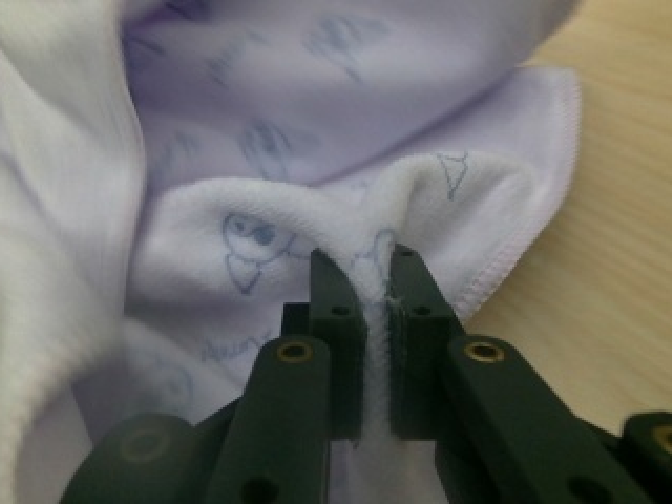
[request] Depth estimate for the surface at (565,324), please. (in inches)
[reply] Approximately 5.6 inches
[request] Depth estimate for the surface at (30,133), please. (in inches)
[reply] Approximately 4.7 inches
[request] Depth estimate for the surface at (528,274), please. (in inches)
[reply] Approximately 6.0 inches
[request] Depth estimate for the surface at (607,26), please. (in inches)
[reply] Approximately 8.0 inches
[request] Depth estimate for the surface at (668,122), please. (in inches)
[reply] Approximately 6.7 inches
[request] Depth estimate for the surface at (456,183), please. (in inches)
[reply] Approximately 5.2 inches
